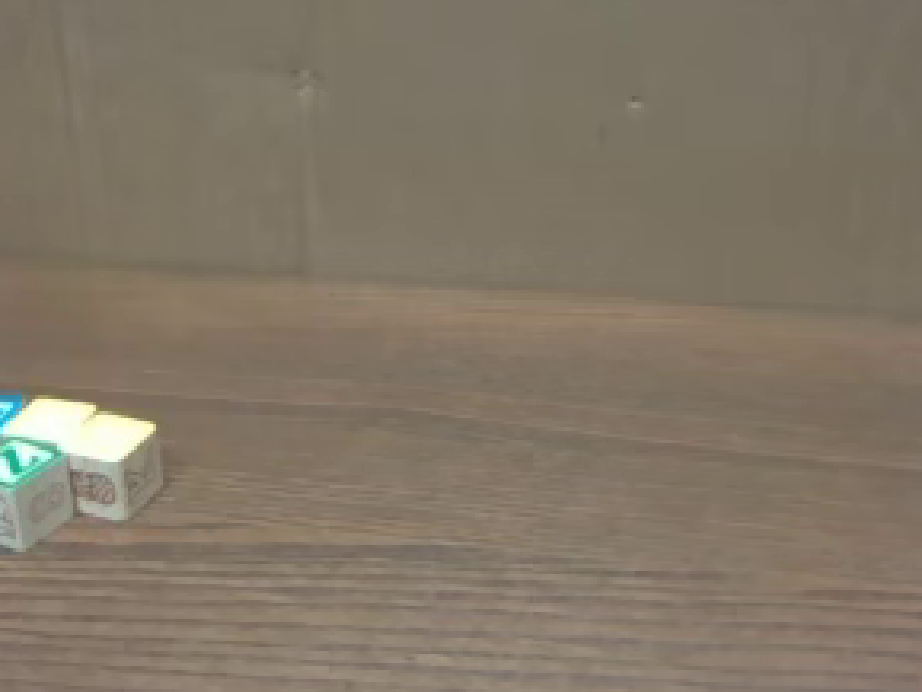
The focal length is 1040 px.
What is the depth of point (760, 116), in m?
0.562
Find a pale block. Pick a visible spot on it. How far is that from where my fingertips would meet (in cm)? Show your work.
Where the fingertips would meet: pixel (419, 687), depth ≈ 9.5 cm
Pale block: pixel (17, 508), depth ≈ 39.8 cm
Ahead = object depth - fingertip depth = 39.8 - 9.5 = 30.3 cm
Right of the fingertips ≈ -15.6 cm
Down from the fingertips ≈ 4.3 cm
Total distance = sqrt(ahead^2 + right^2 + down^2) = sqrt(30.3^2 + (-15.6)^2 + 4.3^2) = 34.4 cm
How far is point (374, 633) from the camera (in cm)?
36.6
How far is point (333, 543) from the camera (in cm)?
41.1
